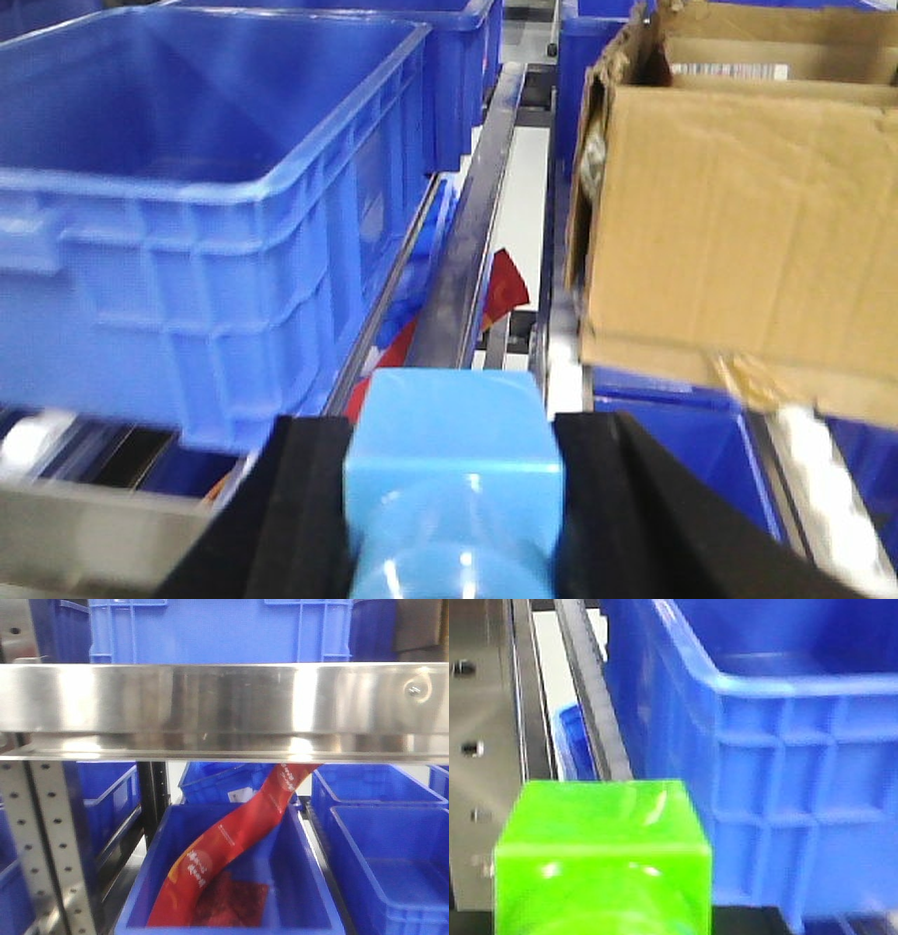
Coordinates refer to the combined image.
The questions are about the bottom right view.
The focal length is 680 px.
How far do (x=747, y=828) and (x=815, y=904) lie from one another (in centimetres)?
7.4

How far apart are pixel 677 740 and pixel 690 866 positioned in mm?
313

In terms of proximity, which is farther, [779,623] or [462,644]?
[779,623]

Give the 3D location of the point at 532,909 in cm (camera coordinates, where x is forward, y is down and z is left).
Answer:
(9.0, 1.9, 1.9)

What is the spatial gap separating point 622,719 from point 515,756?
24.4 cm

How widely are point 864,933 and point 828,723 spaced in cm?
19.8

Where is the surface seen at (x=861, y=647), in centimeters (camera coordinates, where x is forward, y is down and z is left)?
(78.9, -13.2, -20.6)

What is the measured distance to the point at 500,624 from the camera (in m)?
0.32

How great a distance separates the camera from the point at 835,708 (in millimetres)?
344

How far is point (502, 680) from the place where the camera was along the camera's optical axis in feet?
1.11

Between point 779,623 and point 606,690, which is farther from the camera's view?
point 779,623

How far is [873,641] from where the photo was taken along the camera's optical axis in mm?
785

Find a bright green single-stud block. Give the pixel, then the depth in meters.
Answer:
(602, 930), 0.085 meters

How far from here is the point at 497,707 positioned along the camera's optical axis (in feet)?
1.13

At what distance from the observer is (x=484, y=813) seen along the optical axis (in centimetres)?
38.2

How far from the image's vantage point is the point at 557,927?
3.38 inches

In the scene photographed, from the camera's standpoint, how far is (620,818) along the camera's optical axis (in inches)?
4.13

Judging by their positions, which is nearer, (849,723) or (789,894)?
(849,723)
